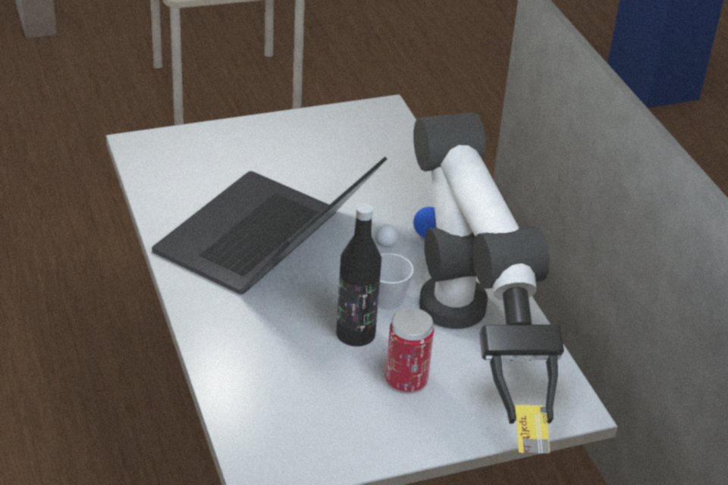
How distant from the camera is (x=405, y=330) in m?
2.417

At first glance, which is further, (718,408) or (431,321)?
(718,408)

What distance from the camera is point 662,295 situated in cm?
281.7

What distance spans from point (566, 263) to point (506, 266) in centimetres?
83.7

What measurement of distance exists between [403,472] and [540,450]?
23.8cm

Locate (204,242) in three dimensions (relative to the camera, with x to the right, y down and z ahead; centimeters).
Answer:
(-32.6, -0.1, 278.8)

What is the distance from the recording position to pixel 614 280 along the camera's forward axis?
3.010 m

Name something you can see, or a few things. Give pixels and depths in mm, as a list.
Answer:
- card (532, 429): 2325 mm
- ball (387, 235): 2799 mm

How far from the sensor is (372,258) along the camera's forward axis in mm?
2471

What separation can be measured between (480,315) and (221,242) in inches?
21.88

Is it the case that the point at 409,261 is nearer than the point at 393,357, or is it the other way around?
the point at 393,357

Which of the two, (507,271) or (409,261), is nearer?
(507,271)

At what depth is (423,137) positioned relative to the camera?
8.360 feet

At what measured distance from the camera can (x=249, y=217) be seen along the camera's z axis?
2860 mm

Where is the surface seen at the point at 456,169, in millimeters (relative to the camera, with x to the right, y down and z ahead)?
(170, -135, 2521)

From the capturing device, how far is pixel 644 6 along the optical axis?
442.2 cm

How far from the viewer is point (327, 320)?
8.656ft

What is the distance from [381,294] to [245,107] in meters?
1.879
